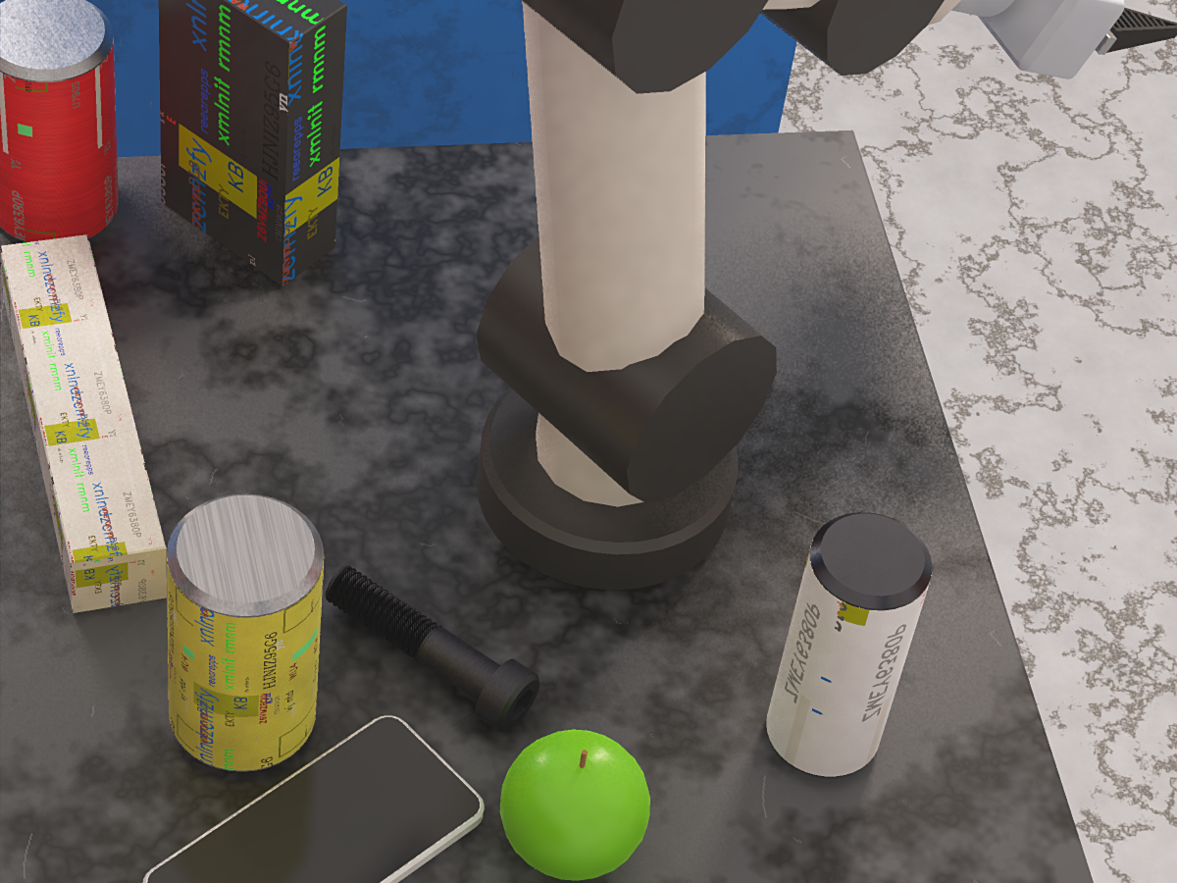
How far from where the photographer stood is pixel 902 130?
115.56 inches

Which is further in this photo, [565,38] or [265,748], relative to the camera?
[265,748]

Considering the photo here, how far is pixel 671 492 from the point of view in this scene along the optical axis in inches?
52.37

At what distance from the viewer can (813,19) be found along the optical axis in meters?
1.301

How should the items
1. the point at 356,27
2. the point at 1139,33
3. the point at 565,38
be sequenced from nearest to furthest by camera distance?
the point at 565,38, the point at 1139,33, the point at 356,27

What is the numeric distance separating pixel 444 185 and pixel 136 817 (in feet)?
1.409

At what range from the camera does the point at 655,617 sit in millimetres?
1357

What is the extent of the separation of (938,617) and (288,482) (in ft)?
1.053

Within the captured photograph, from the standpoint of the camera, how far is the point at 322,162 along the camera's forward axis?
1.435 metres

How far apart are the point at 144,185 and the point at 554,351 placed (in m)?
0.324

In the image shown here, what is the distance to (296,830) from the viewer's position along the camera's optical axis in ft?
4.099

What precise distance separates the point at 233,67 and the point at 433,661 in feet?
1.025

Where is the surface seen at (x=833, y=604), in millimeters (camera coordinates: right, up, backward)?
(104, -69, -1215)

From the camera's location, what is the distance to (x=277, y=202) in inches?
56.37

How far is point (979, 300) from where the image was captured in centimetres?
278.5

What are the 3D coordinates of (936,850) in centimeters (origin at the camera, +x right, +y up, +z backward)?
(15.7, -18.4, -128.7)

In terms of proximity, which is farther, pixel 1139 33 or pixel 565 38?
pixel 1139 33
